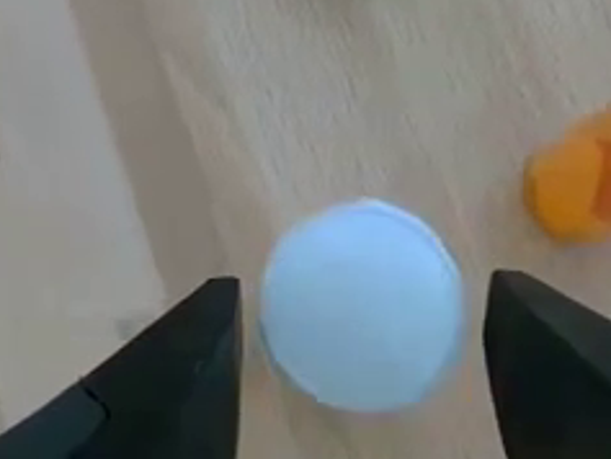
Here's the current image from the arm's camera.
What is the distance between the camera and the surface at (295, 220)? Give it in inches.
Roughly 6.6 in from the viewpoint.
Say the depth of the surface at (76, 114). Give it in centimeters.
Estimated at 31.6 cm.
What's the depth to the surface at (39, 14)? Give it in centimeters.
Somewhere near 31.9 cm.
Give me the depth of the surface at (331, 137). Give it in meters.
Somewhere near 0.170 m.
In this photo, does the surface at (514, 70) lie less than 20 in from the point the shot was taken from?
yep
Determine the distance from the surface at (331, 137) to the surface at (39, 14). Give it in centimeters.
My estimate is 19.6 cm.
